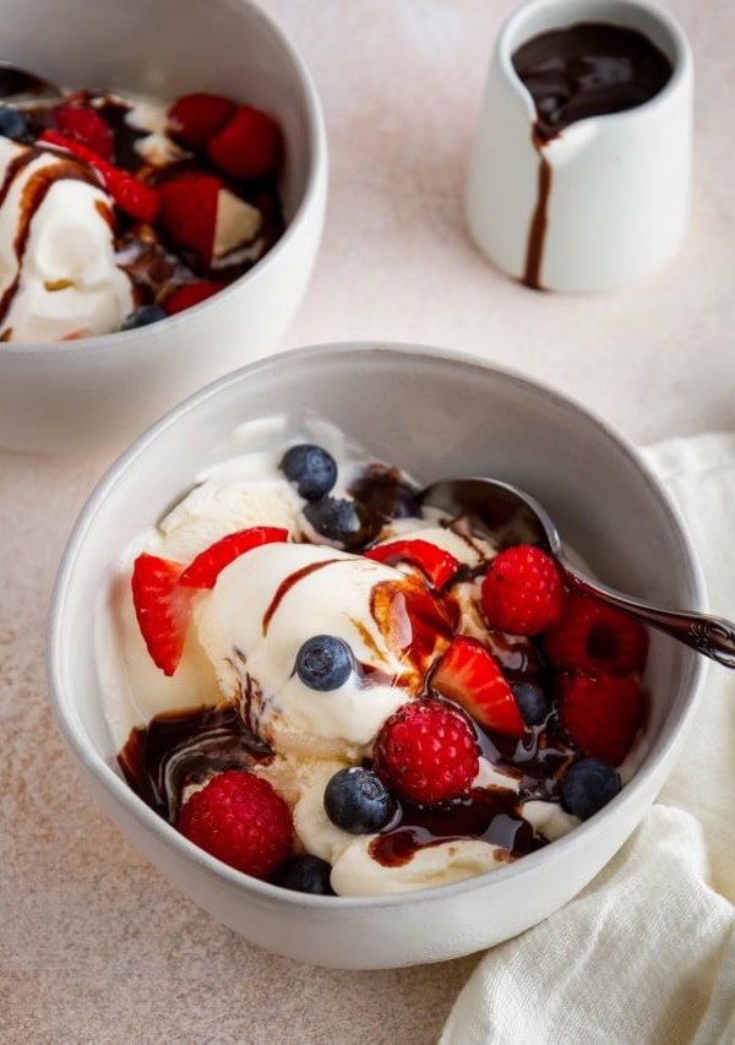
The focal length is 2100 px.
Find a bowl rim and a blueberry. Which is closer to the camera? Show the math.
Bowl rim: pixel (379, 899), depth ≈ 39.6 cm
Blueberry: pixel (342, 522), depth ≈ 47.2 cm
Comparison: 39.6 < 47.2
Closer to the camera: bowl rim
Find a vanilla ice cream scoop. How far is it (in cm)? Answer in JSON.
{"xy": [310, 610], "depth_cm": 44.1}
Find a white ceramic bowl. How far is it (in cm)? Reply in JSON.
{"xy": [425, 442], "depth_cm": 49.6}
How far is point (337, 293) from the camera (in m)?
0.566
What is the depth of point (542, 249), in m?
0.554
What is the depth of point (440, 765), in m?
0.422
